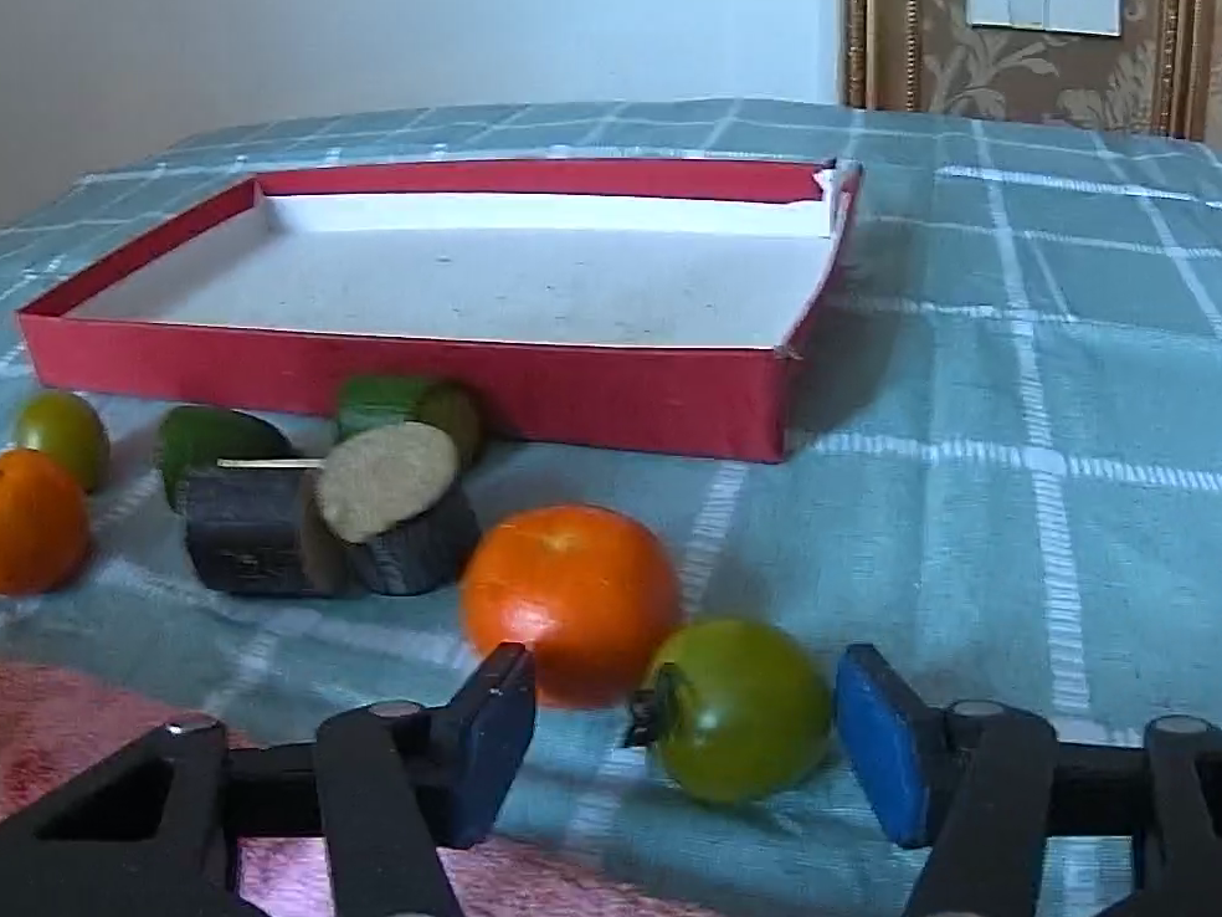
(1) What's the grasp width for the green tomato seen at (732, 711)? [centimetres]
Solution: It measures about 3.4 centimetres.
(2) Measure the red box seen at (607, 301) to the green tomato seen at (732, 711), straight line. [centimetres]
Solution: approx 23.9 centimetres
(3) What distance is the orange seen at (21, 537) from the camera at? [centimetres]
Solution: 20.5 centimetres from the camera.
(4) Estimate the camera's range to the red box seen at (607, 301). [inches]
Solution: Maybe 14.4 inches.
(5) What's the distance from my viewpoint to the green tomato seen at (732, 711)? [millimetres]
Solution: The depth is 153 millimetres.
